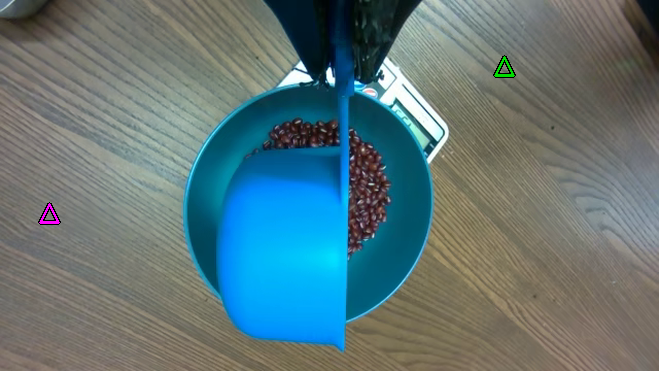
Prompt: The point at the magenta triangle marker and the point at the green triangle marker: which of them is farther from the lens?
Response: point at the green triangle marker

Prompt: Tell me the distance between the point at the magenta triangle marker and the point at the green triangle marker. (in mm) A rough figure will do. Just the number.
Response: 446

